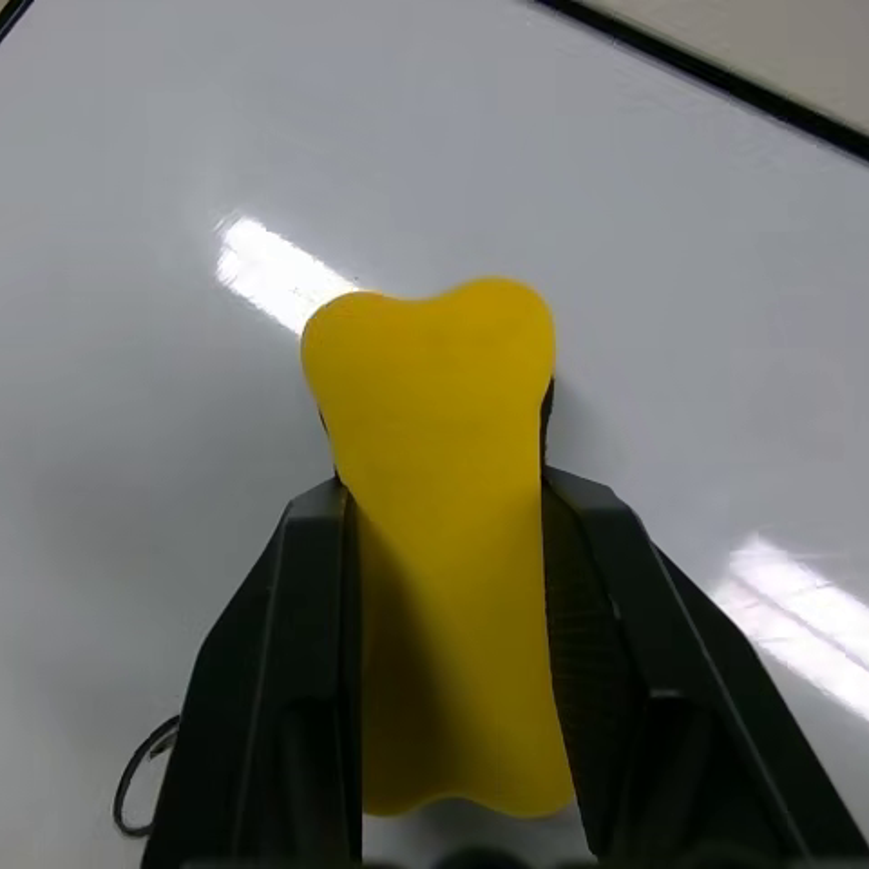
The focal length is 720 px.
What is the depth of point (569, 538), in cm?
8.0
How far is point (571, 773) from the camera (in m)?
0.081
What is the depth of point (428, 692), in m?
0.090
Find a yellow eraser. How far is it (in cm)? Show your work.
Location: (437, 399)
Edge pixels: (426, 300), (446, 797)
Span in pixels = sqrt((446 - 426)**2 + (797 - 300)**2) = 497 px
True span ~ 6.5 cm
Depth = focal length * true span / span in pixels = 720 * 6.5 / 497 = 9.4 cm
